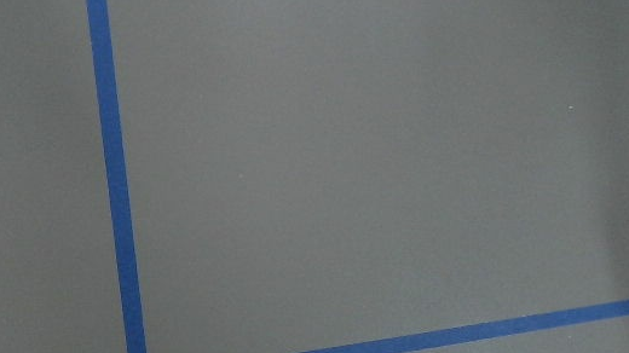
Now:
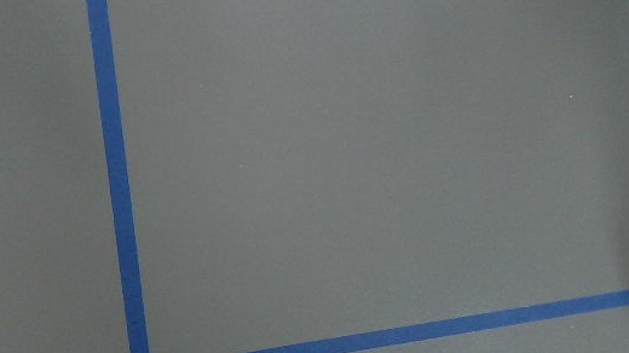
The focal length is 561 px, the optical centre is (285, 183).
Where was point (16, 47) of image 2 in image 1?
[16, 57]
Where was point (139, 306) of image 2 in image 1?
[138, 315]
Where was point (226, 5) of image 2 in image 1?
[227, 15]
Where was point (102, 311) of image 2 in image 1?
[101, 320]
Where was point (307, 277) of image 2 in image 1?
[306, 287]
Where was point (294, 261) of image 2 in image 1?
[293, 271]
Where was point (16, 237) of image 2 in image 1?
[15, 246]
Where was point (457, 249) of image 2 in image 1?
[456, 259]
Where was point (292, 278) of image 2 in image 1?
[290, 288]
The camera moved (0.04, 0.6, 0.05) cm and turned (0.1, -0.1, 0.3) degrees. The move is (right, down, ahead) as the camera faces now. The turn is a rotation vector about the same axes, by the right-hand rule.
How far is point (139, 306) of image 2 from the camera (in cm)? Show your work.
Match in image 1: (138, 315)
Lens distortion: small
Without the rotation = (138, 315) rotated by (-0.1, 0.1, -0.3) degrees = (140, 317)
Parallax in y = 317 - 306 = 11 px
Pixels from centre = 317 - 183 = 134 px
Depth = (focal length * move down - pixels from centre * move ahead) / parallax = (561 * 0.6 - 134 * 0.05) / 11 = (336.6 - 6.7) / 11 = 329.9 / 11 = 30.0 cm
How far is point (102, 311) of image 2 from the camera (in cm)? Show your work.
Match in image 1: (101, 320)
Lens distortion: small
Without the rotation = (101, 320) rotated by (-0.1, 0.1, -0.3) degrees = (103, 322)
Parallax in y = 322 - 311 = 11 px
Pixels from centre = 322 - 183 = 139 px
Depth = (focal length * move down - pixels from centre * move ahead) / parallax = (561 * 0.6 - 139 * 0.05) / 11 = (336.6 - 6.95) / 11 = 329.65 / 11 = 30.0 cm
